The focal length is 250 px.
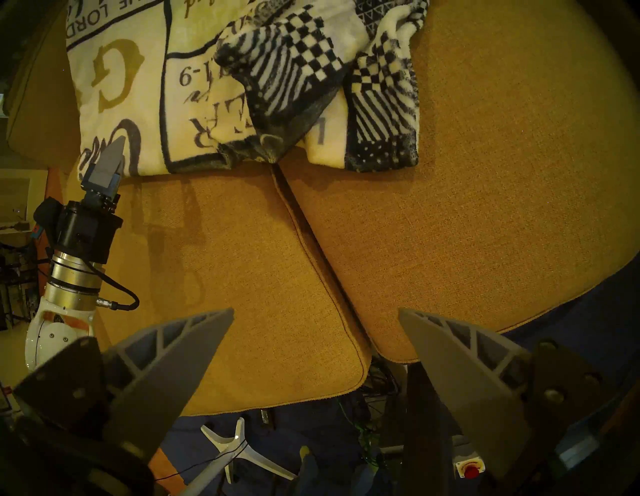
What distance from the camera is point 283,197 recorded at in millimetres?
340

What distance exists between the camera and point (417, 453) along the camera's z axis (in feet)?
1.332

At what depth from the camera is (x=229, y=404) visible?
40.2 cm

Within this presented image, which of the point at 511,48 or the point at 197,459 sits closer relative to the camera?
the point at 511,48

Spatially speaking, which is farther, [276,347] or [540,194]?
[276,347]

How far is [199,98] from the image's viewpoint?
1.029 feet

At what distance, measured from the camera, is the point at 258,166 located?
33.9 cm

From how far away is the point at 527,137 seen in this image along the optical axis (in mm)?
199

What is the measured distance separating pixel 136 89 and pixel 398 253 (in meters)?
0.453

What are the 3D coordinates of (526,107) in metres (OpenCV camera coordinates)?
(0.207, -0.136, 0.193)

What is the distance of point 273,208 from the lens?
336 mm

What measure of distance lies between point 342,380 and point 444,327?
313 mm

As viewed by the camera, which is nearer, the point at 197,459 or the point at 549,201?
the point at 549,201

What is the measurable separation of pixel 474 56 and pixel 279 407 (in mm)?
1376

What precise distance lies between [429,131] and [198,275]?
1.166ft

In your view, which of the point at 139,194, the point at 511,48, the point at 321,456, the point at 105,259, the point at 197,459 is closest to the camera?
the point at 511,48

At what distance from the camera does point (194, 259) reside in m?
0.356

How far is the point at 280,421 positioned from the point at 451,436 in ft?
3.061

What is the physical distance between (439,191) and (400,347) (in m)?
0.207

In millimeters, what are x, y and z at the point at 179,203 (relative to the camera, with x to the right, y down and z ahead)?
(-206, -64, 355)

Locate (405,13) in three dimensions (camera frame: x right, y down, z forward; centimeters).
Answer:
(8.5, -21.9, 18.8)

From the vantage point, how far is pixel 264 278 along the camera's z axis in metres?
0.337

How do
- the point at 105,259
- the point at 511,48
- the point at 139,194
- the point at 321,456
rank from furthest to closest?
the point at 321,456 → the point at 139,194 → the point at 105,259 → the point at 511,48
